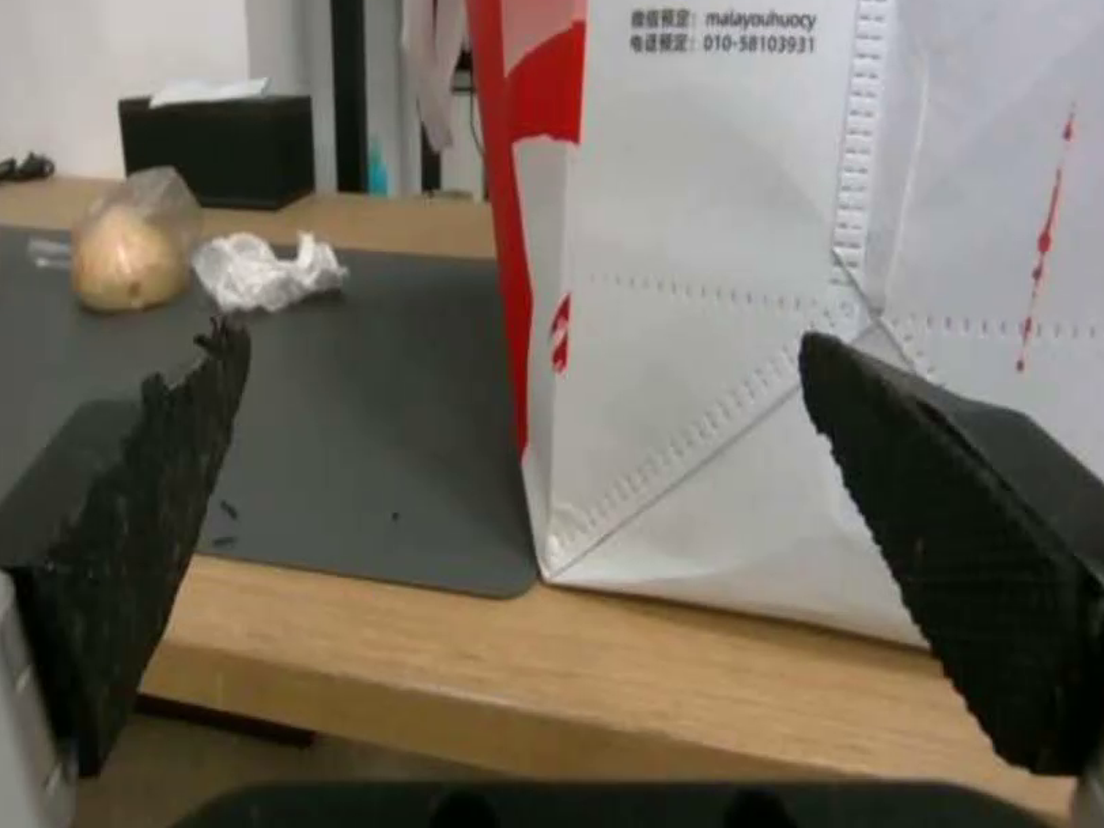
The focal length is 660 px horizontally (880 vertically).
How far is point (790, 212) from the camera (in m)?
0.212
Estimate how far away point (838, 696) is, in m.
0.224
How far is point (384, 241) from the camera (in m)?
0.679
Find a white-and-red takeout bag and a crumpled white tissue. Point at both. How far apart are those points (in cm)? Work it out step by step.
White-and-red takeout bag: at (770, 201), depth ≈ 21.3 cm
Crumpled white tissue: at (264, 268), depth ≈ 49.4 cm
Gap in the image plane ≈ 25.3 cm
Depth gap = 49.4 - 21.3 = 28.1 cm
Distance = sqrt(gap in the image plane^2 + depth gap^2) = sqrt(25.3^2 + 28.1^2) = 37.8 cm
